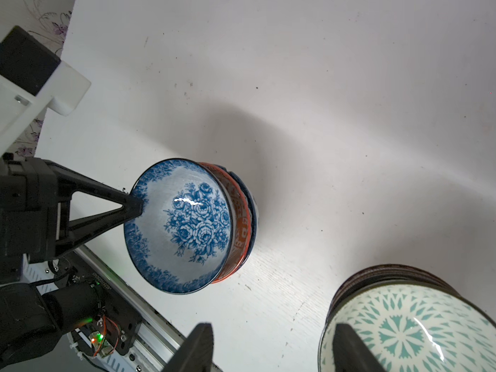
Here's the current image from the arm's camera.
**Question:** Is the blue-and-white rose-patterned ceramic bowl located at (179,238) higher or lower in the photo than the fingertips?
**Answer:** higher

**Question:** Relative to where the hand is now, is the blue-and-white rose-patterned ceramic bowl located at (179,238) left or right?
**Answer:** left

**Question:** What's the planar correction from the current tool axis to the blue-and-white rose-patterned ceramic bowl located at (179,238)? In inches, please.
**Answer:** 3.9 to the left, 2.5 down

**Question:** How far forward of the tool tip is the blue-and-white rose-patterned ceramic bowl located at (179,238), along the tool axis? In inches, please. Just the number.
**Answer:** 6.1

